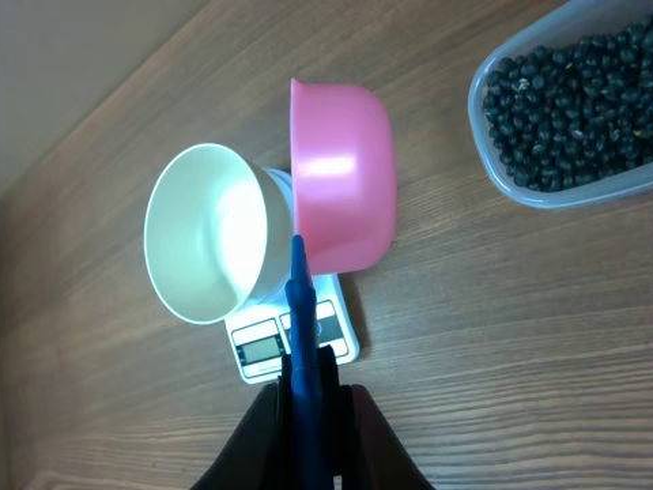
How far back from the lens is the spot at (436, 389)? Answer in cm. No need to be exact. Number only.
39
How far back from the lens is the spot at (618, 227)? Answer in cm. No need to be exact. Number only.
32
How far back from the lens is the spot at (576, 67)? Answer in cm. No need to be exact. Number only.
29
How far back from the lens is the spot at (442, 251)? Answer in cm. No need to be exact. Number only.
38
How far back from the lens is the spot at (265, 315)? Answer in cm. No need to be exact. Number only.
46
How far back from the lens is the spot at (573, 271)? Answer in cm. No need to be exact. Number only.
33
